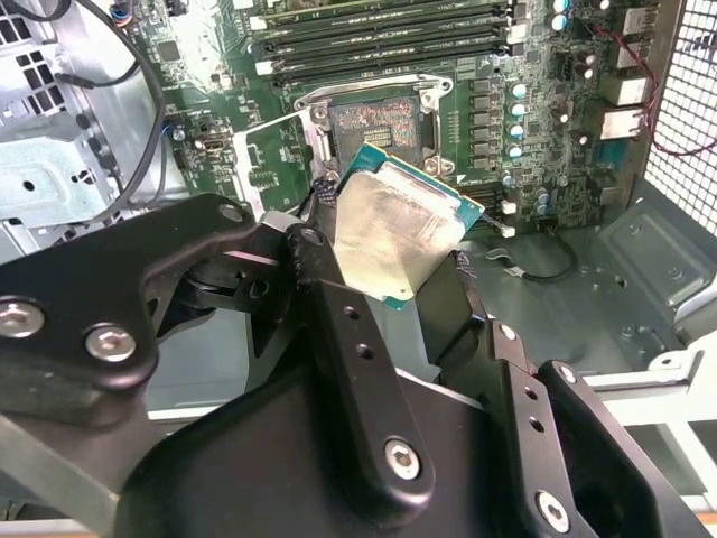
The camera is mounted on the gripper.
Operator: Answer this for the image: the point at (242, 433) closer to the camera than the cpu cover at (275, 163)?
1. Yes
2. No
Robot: 1
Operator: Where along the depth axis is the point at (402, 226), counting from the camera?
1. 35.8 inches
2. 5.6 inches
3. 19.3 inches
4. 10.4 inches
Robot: 2
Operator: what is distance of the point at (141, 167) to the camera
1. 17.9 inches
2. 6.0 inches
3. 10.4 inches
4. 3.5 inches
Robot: 3
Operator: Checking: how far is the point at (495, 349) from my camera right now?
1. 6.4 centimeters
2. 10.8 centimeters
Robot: 2
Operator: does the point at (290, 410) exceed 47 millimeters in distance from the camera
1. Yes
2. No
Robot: 1
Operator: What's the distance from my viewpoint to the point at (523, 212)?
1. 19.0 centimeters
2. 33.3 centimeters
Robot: 2
